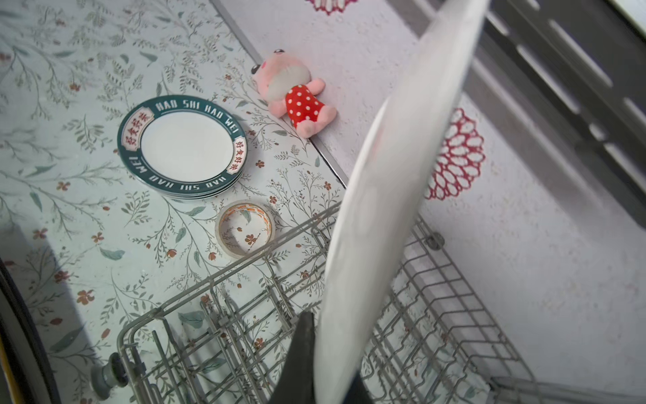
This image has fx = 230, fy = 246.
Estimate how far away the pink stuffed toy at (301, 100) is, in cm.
47.3
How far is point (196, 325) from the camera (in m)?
0.302
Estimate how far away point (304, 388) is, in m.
0.059
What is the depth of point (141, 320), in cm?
25.6
